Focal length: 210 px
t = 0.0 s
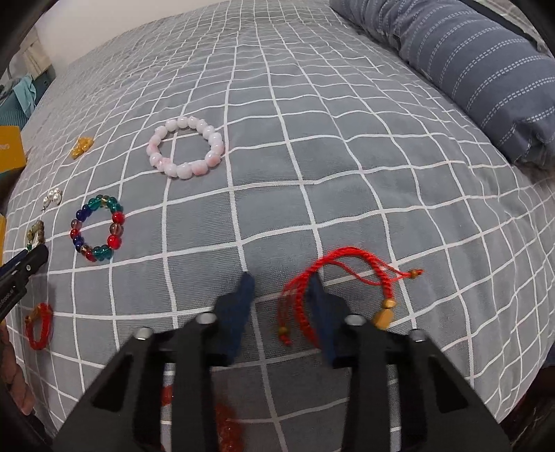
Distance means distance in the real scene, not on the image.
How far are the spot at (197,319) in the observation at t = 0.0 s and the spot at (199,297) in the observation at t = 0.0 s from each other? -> Roughly 1.6 inches in a straight line.
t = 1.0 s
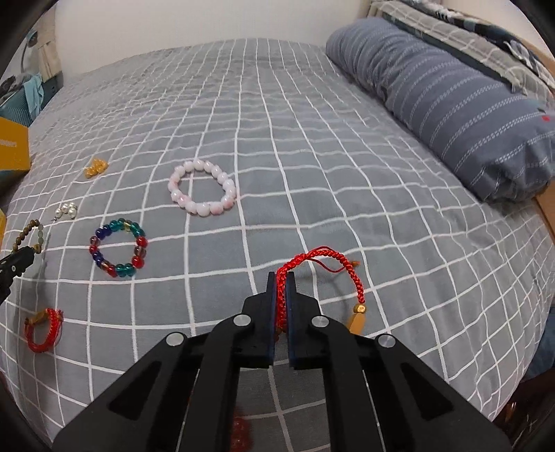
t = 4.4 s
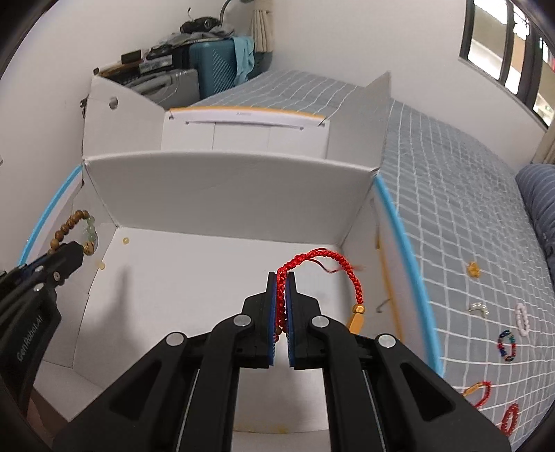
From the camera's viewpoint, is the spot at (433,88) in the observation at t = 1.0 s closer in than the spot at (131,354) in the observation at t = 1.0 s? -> no
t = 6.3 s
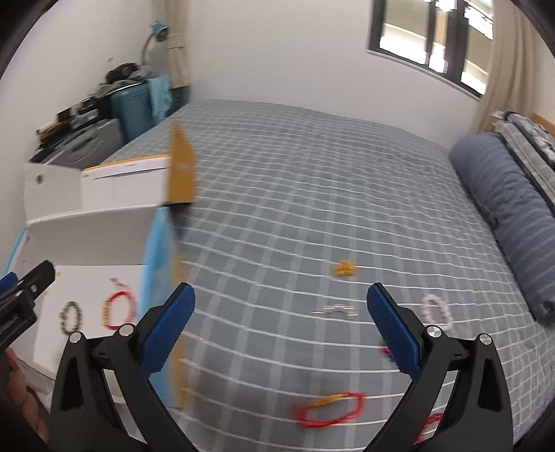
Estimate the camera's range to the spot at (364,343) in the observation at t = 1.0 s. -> 2.6 inches from the camera.
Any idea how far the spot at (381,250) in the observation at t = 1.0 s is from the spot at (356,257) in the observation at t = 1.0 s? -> Estimated: 1.2 inches.
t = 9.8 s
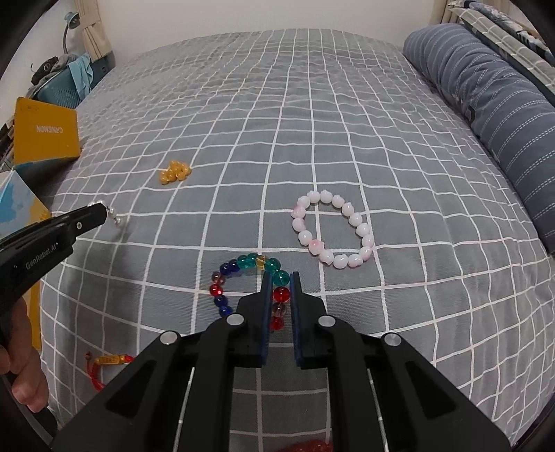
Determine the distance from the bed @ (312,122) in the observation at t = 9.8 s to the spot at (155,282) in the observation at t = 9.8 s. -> approx 11.4 inches
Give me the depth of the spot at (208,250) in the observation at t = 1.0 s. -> Roughly 6.5 inches.
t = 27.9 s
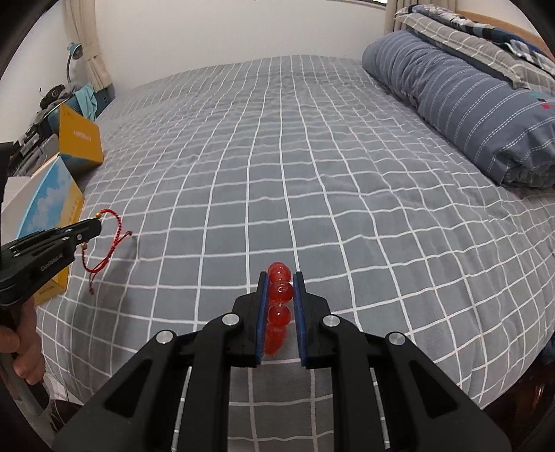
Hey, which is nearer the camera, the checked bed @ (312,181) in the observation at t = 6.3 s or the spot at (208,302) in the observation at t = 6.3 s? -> The nearer one is the spot at (208,302) in the observation at t = 6.3 s.
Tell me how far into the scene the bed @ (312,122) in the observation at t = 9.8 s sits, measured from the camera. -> Roughly 11.6 inches.
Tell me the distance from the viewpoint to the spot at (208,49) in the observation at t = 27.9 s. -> Around 31.7 inches.
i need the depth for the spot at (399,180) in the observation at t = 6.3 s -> The spot at (399,180) in the observation at t = 6.3 s sits about 25.7 inches away.
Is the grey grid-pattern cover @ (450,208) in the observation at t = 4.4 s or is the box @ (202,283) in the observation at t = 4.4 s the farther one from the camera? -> The grey grid-pattern cover lies farther out.
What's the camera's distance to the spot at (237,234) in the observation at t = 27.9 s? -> Estimated at 9.3 inches.
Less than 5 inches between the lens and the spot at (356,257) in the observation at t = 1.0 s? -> no
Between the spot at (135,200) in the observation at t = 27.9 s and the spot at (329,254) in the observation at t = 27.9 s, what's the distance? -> About 11.8 inches.
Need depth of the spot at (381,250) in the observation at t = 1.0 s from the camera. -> Roughly 7.3 inches.
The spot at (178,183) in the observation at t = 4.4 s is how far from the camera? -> 7.9 inches, roughly.
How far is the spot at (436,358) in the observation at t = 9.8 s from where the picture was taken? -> It's about 4.7 inches away.
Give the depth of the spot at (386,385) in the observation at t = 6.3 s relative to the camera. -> It's 7.9 inches away.
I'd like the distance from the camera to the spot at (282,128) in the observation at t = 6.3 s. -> It's about 32.8 inches away.
